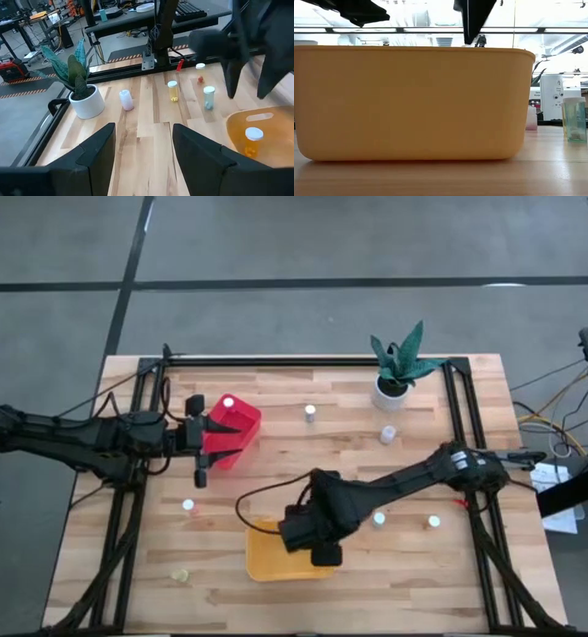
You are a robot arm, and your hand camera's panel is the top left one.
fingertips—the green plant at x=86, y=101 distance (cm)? Roughly 44.4cm
